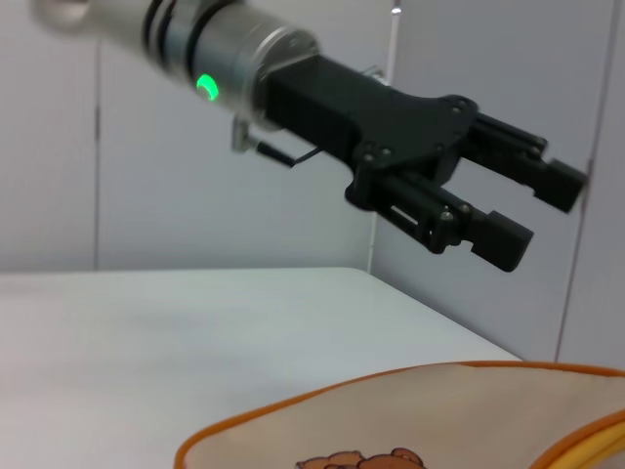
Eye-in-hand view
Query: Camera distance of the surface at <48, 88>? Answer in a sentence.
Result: The distance between the lens and the surface at <48, 88> is 72.9 centimeters.
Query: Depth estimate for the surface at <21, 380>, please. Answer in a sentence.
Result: From the viewpoint of this photo, the surface at <21, 380> is 44.8 centimeters away.
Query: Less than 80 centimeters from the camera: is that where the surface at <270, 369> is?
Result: Yes
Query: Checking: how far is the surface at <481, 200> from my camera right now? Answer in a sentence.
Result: The distance between the lens and the surface at <481, 200> is 71.4 centimeters.
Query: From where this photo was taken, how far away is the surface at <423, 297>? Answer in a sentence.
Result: In this image, the depth of the surface at <423, 297> is roughly 80.7 centimeters.
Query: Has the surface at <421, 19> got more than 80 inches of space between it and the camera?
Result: No
